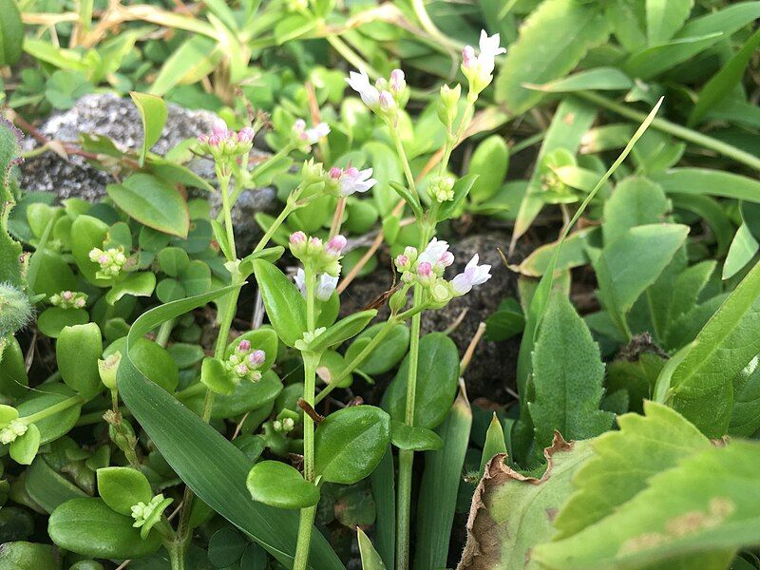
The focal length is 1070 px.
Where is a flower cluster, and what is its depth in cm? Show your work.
Location: (435, 270)
Edge pixels: (395, 260), (486, 280)
Apparent size = √((486 − 395)² + (280 − 260)²) = 93 px
True size ≈ 1.5 cm
Distance from the camera = focal length × true size / apparent size = 1070 × 1.5 / 93 = 17.3 cm
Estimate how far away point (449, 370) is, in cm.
18.9
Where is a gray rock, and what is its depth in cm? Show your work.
Location: (128, 137)
Edge pixels: (28, 137), (273, 190)
Apparent size = √((273 − 28)² + (190 − 137)²) = 251 px
True size ≈ 5.3 cm
Distance from the camera = focal length × true size / apparent size = 1070 × 5.3 / 251 = 22.6 cm
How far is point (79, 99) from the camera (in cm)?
23.5
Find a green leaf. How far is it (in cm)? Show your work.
Location: (566, 377)
Edge pixels: (559, 292), (570, 438)
Apparent size = √((570 − 559)² + (438 − 292)²) = 146 px
True size ≈ 2.6 cm
Distance from the camera = focal length × true size / apparent size = 1070 × 2.6 / 146 = 19.1 cm
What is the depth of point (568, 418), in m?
0.186
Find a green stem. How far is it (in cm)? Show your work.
Location: (52, 409)
Edge pixels: (20, 421), (84, 398)
Apparent size = √((84 − 20)² + (421 − 398)²) = 68 px
True size ≈ 1.1 cm
Distance from the camera = focal length × true size / apparent size = 1070 × 1.1 / 68 = 17.3 cm
